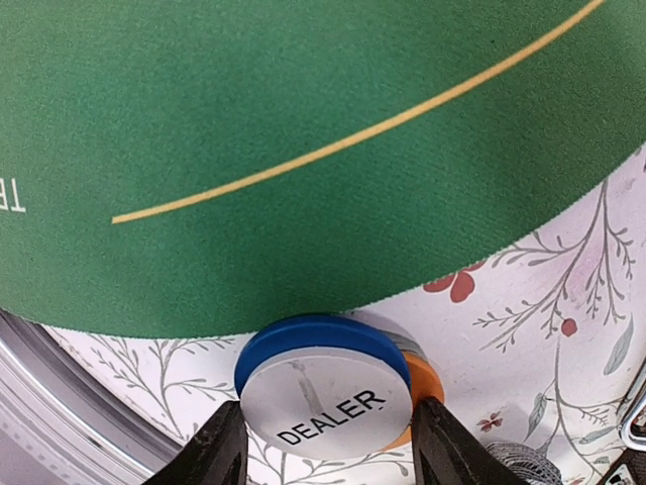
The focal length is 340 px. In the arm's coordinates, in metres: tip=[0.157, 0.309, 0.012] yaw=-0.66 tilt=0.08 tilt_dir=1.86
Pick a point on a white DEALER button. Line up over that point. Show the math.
White DEALER button: pixel (321, 403)
Going straight down, the gripper lands at: (329, 416)
Gap right in the picture ≈ -0.002 m
Gap up in the picture ≈ 0.015 m
Picture right, in the arm's axes = (cos(yaw), sin(yaw)) = (cos(-0.66), sin(-0.66)) = (0.790, -0.613)
Picture up, in the arm's axes = (-sin(yaw), cos(yaw)) = (0.613, 0.790)
Move = gap right × picture right + gap up × picture up = -0.002 × (0.790, -0.613) + 0.015 × (0.613, 0.790) = (0.008, 0.013) m
Goal = tip + move = (0.157, 0.309) + (0.008, 0.013) = (0.165, 0.322) m
Length of the move = √(0.008² + 0.013²) = 0.015 m
Lined up before moving (within 0.02 m)? 0.015 < 0.02, so yes
